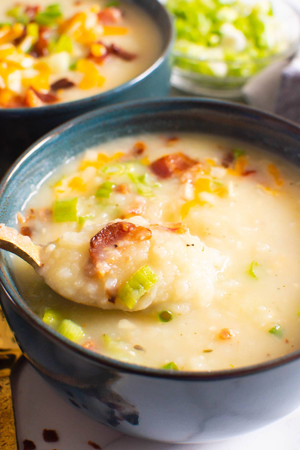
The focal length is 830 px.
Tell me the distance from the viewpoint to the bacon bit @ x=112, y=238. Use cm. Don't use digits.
twenty-eight centimetres

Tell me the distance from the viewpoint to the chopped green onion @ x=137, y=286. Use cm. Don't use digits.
twenty-seven centimetres

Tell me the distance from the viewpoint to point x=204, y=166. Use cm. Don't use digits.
thirty-five centimetres

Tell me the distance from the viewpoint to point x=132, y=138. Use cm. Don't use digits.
thirty-six centimetres

